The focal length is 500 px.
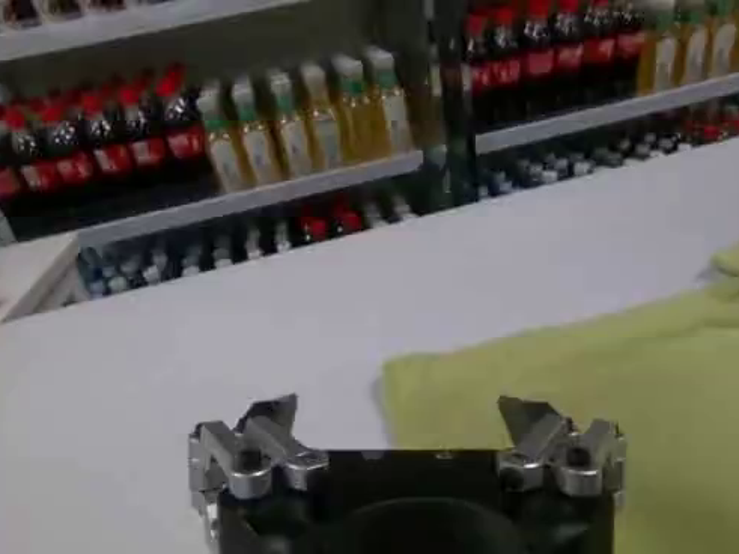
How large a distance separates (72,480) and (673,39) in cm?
134.1

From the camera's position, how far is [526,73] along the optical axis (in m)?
1.080

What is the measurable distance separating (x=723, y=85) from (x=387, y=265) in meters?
1.124

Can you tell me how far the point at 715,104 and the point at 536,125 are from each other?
629 millimetres

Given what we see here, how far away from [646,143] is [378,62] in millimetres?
754

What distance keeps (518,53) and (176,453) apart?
3.418 ft

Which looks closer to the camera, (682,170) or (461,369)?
(461,369)

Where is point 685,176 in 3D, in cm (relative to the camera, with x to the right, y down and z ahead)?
(36.3, -11.5, 56.9)

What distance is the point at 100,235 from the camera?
3.296ft

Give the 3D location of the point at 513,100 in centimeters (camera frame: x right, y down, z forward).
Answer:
(32.0, -39.3, 110.6)

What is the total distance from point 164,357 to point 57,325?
0.564ft

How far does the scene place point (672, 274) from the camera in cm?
40.9

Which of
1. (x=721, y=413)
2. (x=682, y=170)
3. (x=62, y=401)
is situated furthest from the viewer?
(x=682, y=170)

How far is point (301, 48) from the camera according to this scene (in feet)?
4.027

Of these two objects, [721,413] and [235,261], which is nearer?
[721,413]

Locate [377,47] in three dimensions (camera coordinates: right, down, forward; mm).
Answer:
(17, -546, 1184)

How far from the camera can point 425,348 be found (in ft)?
1.236

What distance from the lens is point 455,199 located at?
3.394ft

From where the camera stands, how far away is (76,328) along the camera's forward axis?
49.8 cm

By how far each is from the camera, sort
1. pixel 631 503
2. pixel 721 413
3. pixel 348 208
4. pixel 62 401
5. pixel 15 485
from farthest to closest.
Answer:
pixel 348 208
pixel 62 401
pixel 15 485
pixel 721 413
pixel 631 503

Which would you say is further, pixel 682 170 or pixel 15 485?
pixel 682 170

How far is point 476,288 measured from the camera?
1.442ft

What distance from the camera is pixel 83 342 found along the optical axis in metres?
0.470
